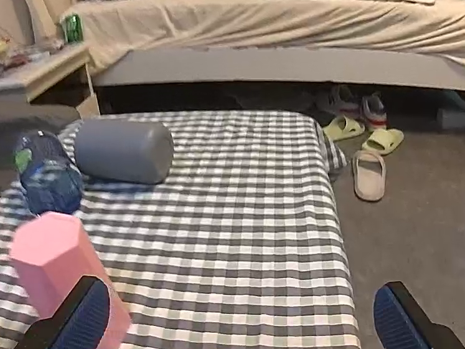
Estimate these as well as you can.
To slide the pink hexagonal cup to the horizontal centre of the photo, which way should it move, right or left?
right
What sign is the pink hexagonal cup's horizontal offset from centre if leftward counts as positive, negative or positive?
positive
Advising a photographer using on-camera flash on two matching objects: which risks being overexposed, the pink hexagonal cup or the blue bottle near [51, 179]?
the pink hexagonal cup
